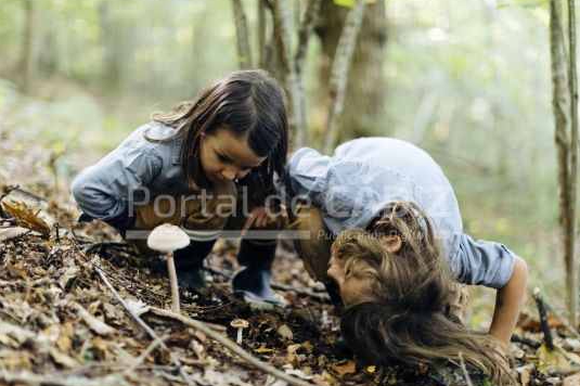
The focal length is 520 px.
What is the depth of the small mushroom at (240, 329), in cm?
277.3
